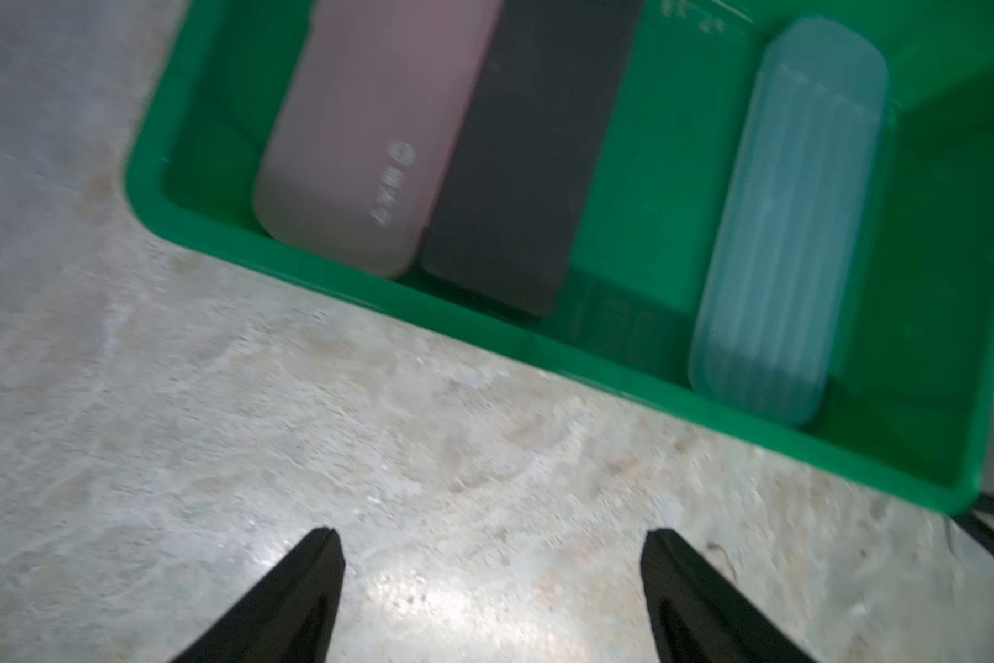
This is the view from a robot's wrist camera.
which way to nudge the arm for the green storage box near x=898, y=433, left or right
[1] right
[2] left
1
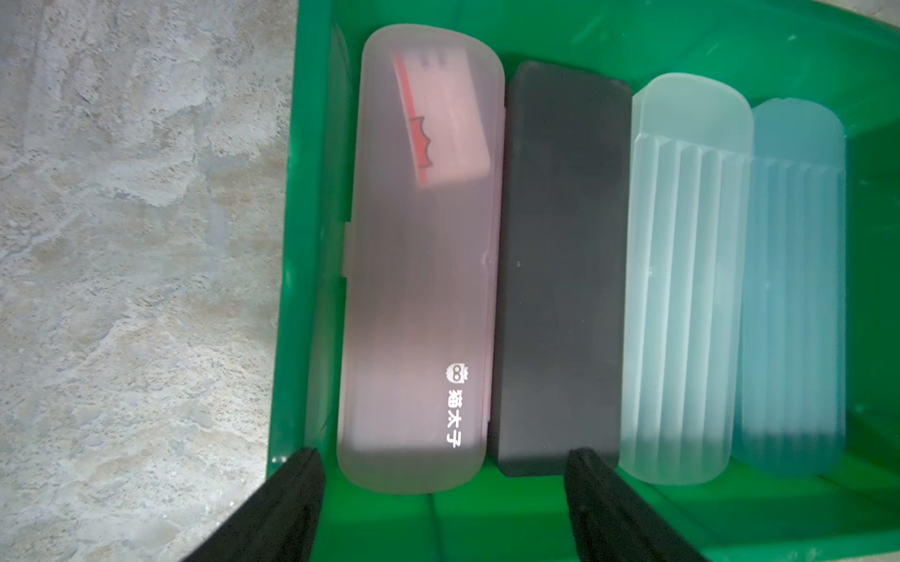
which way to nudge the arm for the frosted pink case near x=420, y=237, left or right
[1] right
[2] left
2
